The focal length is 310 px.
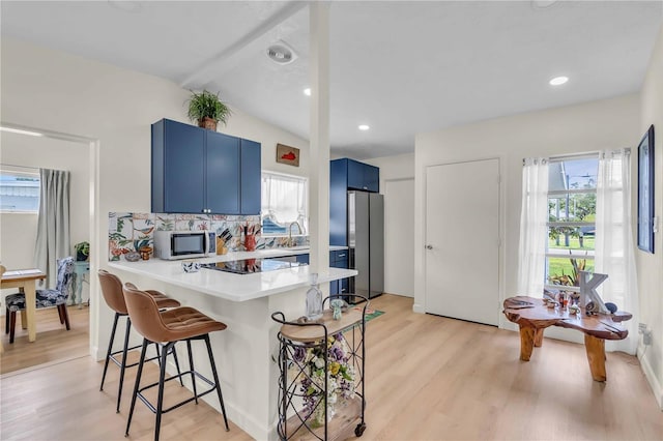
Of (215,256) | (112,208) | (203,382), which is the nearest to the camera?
(203,382)

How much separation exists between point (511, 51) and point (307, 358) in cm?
263

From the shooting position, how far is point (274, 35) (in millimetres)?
2396

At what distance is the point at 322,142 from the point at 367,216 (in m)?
3.07

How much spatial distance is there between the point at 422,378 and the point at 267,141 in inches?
132

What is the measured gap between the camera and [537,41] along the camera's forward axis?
2.25 meters

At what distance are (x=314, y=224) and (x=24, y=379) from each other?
265 cm

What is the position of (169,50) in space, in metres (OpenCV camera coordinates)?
(-1.37, -1.44, 2.63)

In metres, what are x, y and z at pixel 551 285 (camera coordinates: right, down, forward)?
(2.40, 0.71, 3.40)

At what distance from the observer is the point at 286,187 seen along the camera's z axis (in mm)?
4617

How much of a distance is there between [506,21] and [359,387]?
2.76 m

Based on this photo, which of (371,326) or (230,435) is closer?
(230,435)

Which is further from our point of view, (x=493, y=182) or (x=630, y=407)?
(x=493, y=182)

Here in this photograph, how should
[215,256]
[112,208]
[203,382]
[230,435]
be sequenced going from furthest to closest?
[215,256], [112,208], [203,382], [230,435]

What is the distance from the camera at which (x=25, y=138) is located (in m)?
4.25

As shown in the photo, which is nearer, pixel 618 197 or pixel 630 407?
pixel 630 407

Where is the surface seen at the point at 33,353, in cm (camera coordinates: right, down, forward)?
(-277, 124, 290)

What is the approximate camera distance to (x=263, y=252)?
12.6ft

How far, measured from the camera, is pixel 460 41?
2314 mm

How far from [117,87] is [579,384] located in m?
4.63

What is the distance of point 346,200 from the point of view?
4766 millimetres

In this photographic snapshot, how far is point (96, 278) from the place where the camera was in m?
2.87

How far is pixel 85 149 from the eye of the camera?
4758 millimetres
